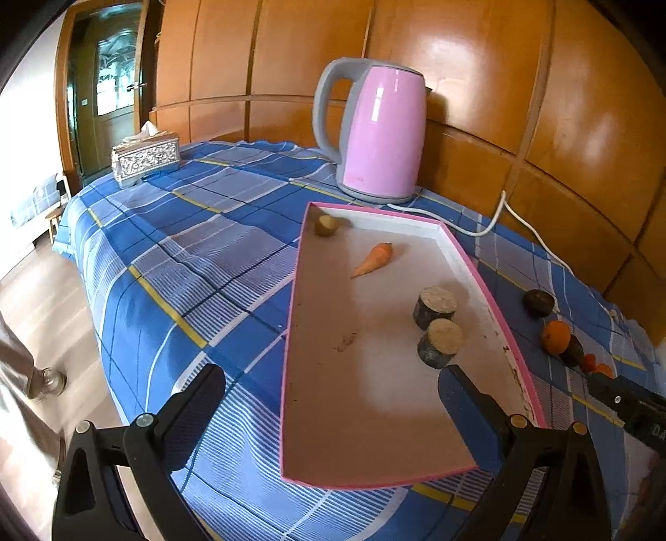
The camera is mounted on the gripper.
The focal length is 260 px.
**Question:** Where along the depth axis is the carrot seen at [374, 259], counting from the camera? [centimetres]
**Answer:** 26 cm

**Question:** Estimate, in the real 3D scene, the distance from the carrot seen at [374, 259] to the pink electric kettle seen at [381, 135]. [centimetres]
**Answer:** 22 cm

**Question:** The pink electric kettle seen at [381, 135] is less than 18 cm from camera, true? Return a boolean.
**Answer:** false

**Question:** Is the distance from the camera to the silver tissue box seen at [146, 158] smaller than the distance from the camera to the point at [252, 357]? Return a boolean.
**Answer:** false

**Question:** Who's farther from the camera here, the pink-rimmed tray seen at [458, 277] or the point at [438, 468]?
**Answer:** the pink-rimmed tray seen at [458, 277]

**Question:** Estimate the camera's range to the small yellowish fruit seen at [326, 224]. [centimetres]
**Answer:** 29 cm

